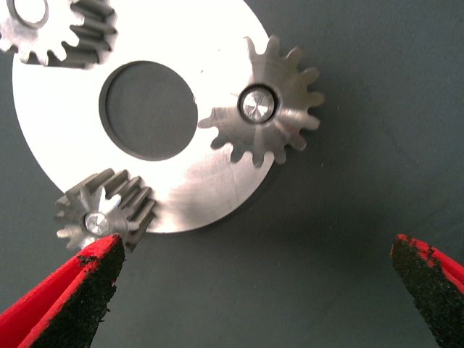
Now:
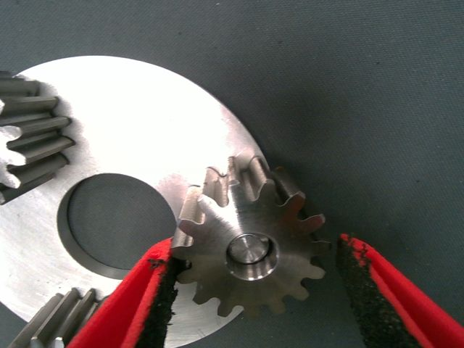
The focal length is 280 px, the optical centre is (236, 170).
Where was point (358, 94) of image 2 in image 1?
out of view
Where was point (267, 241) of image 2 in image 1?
[272, 97]
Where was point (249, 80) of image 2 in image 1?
out of view
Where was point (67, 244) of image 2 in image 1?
[105, 128]
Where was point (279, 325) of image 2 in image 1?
[283, 221]
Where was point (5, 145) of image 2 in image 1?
[67, 9]
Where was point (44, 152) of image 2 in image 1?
[94, 26]
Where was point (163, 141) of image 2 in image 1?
[189, 31]
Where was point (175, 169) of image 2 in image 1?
[198, 58]
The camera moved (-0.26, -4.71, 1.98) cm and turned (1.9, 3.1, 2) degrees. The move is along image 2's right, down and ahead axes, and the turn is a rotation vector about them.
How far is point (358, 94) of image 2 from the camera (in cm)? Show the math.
In image 1: out of view, so can't triangulate
Estimated depth ≈ 11.3 cm
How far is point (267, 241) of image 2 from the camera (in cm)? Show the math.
In image 1: (272, 97)
Lens distortion: small
Without the rotation = (272, 97) rotated by (-1.9, -3.1, -2) degrees = (254, 106)
Parallax in y = 106 - 241 = -135 px
Pixels from centre = 106 - 170 = -64 px
Depth = (focal length * move down - pixels from centre * move ahead) / parallax = (280 * (-4.71) - (-64) * 1.98) / (-135) = (-1318.8 - (-126.72)) / (-135) = -1192.08 / (-135) = 8.8 cm
